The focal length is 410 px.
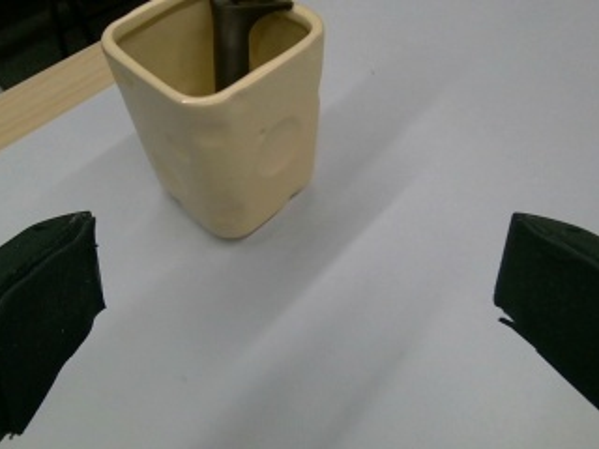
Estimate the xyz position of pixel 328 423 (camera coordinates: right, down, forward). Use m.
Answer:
(0.013, 0.094, 0.193)

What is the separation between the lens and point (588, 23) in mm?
370

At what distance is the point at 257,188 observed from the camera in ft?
0.70

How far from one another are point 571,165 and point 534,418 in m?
0.17

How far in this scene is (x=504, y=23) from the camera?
0.37 meters

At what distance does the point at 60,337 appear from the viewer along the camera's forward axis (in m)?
0.07

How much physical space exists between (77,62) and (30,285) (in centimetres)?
38.9

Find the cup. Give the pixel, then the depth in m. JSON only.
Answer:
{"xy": [223, 120], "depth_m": 0.163}

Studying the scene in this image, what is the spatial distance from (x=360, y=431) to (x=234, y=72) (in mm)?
188

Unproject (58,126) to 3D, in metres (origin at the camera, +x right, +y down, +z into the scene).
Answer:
(-0.186, -0.076, 0.299)

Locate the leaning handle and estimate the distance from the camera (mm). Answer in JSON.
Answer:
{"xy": [234, 43], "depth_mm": 202}

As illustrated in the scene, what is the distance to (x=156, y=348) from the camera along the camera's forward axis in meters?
0.21

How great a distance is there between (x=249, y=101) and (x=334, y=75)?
0.18m

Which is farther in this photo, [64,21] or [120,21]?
[64,21]

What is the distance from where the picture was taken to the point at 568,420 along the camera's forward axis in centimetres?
19.8

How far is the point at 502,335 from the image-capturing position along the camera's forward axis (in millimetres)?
219

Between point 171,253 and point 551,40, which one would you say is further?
point 551,40

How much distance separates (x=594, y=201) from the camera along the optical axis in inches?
10.52

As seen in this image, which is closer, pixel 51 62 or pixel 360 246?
pixel 360 246
